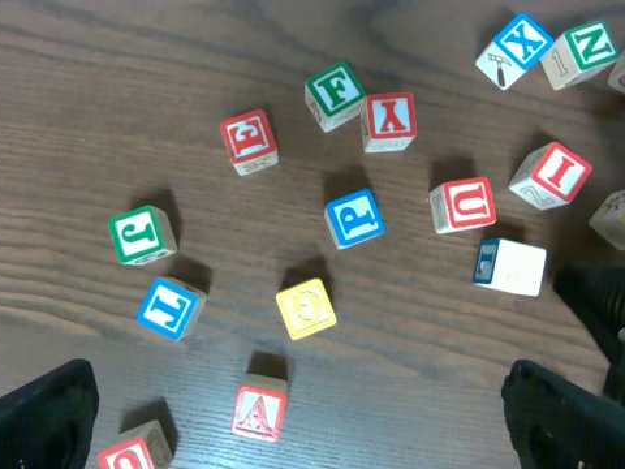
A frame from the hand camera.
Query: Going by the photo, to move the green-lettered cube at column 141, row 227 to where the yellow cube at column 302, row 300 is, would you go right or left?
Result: Right.
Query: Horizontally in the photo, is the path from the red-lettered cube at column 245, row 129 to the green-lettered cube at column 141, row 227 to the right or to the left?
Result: Left.
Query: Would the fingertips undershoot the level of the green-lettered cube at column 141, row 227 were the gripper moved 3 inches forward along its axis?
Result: Yes.
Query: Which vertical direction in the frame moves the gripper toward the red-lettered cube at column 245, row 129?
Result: Up.
